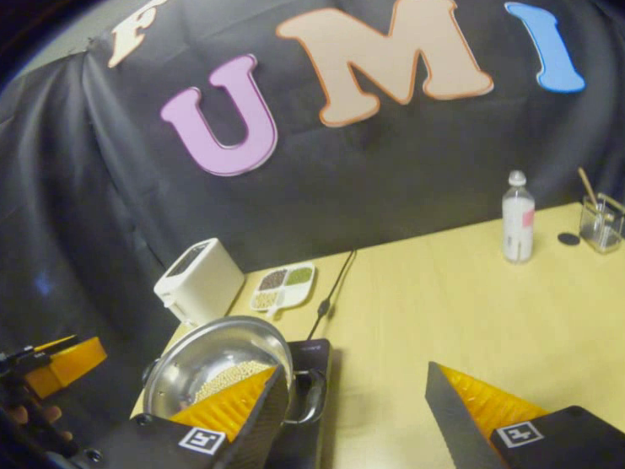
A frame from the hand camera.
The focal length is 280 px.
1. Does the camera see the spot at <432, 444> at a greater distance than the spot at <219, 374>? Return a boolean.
false
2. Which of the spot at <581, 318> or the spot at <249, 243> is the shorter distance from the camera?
spot at <581, 318>
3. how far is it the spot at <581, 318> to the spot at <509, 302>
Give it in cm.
14.0
